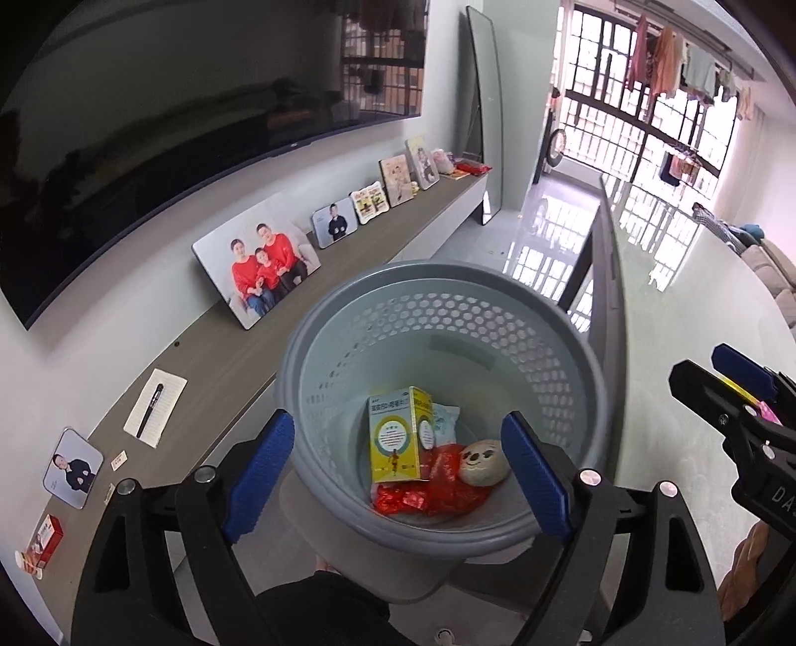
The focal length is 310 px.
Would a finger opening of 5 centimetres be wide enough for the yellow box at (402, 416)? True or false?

False

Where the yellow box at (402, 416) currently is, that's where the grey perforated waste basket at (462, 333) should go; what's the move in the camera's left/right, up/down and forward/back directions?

Left 7.1 centimetres, down 10.1 centimetres and forward 0.9 centimetres

